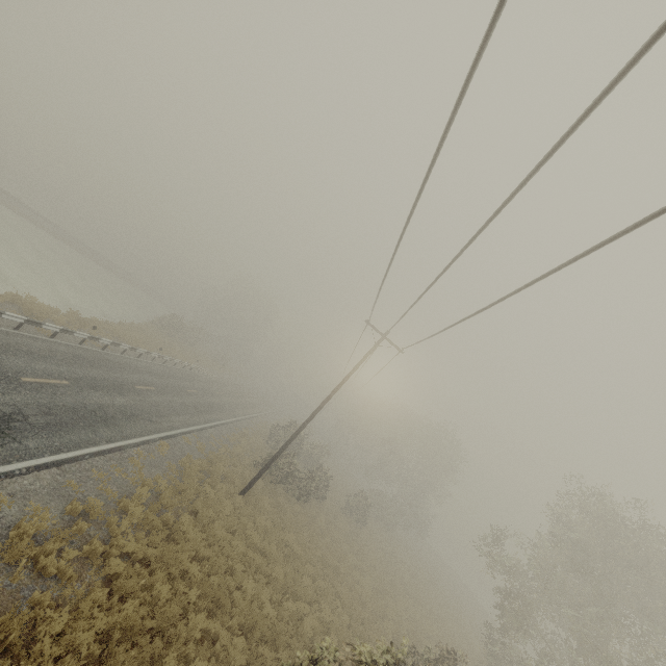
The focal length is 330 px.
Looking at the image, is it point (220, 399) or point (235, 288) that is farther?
point (235, 288)

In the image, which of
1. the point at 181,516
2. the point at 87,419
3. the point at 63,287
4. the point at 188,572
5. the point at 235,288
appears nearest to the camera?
the point at 188,572

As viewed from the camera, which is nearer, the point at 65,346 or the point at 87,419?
the point at 87,419

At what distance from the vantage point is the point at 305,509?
23.5 meters

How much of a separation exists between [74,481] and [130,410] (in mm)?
6522

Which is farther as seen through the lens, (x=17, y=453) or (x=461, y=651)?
(x=461, y=651)

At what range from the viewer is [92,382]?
1575 centimetres

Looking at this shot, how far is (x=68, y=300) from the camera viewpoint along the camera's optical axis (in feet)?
86.5

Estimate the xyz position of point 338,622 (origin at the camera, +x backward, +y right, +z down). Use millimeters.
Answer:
(-14383, 247, 12518)

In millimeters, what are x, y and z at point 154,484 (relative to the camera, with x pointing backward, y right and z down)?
(-13086, -7013, 5950)

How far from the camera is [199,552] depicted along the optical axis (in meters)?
11.6

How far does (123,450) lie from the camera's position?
13.4 m

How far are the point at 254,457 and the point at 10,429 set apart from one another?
1747 cm

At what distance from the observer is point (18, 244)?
29766mm

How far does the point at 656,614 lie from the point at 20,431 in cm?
2707

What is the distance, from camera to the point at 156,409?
741 inches

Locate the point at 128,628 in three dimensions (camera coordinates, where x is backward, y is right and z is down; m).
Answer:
(-7.25, -4.45, 6.43)

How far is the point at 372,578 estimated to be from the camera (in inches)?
838

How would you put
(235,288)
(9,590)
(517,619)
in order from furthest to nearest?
(235,288), (517,619), (9,590)

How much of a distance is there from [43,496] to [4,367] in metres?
5.81

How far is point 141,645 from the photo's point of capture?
7516 mm

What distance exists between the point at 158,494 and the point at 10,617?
22.7 ft
